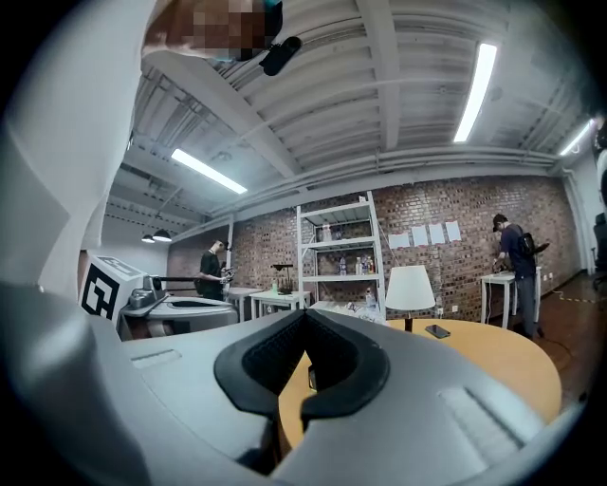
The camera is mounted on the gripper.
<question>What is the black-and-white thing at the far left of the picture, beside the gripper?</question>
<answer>A square printed marker pattern</answer>
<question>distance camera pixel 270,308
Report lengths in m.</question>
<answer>2.43</answer>
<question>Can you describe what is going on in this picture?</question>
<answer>A wide fisheye view shows a gripper with dark jaws in front of a round table, inside a large room with a brick wall and exposed ceiling beams. Two people stand at tables further back, one on the left and one on the right. A metal shelving unit stands against the wall between them, and part of another person's face, blurred out, appears at the top.</answer>
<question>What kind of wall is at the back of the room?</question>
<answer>The back wall is made of brick.</answer>
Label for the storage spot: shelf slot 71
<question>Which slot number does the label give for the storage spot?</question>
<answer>The label gives slot number 71.</answer>
